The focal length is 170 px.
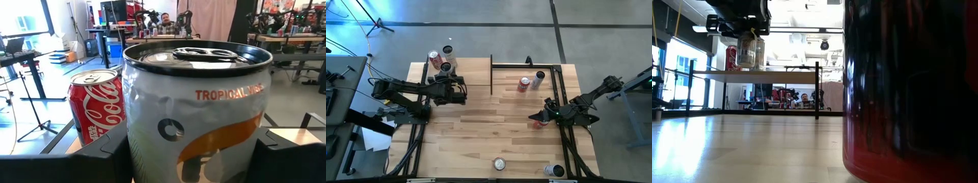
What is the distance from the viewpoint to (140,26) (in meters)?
3.237

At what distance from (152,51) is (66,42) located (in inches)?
239.15

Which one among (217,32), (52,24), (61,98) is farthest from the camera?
(52,24)

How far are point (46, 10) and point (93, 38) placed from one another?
138.2cm

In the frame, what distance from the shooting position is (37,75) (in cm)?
257.1

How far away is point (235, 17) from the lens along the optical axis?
3.736 meters

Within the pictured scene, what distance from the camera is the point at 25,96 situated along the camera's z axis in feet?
9.106

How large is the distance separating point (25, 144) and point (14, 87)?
204.7cm

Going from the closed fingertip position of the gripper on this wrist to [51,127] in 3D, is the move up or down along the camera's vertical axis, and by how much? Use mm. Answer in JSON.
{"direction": "down", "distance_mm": 402}

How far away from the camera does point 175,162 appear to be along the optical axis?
62 mm

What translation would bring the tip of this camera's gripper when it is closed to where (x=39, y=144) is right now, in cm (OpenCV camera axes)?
(-135.0, 53.8, 164.3)

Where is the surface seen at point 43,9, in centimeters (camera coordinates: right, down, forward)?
(-329.8, -230.0, 447.9)

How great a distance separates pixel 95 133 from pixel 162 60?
0.153 feet

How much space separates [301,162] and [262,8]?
4.180 m

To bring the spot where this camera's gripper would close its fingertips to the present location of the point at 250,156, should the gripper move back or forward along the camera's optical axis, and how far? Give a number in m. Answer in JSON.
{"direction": "back", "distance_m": 0.039}

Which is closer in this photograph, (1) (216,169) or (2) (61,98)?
(1) (216,169)

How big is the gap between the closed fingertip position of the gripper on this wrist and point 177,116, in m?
0.056

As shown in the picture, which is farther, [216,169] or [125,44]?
[125,44]

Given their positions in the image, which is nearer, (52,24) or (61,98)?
(61,98)

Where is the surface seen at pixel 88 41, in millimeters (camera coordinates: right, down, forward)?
(-2447, -1679, 5334)

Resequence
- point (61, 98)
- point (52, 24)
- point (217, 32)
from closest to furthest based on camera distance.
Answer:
point (61, 98)
point (217, 32)
point (52, 24)

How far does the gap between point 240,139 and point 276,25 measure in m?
4.013

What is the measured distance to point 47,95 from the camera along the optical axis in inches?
110.54

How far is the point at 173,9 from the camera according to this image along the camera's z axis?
3.963 meters

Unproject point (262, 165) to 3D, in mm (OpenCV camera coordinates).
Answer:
(42, 31, 70)

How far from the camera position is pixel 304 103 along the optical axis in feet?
8.075

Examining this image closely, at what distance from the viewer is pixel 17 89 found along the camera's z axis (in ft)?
9.915
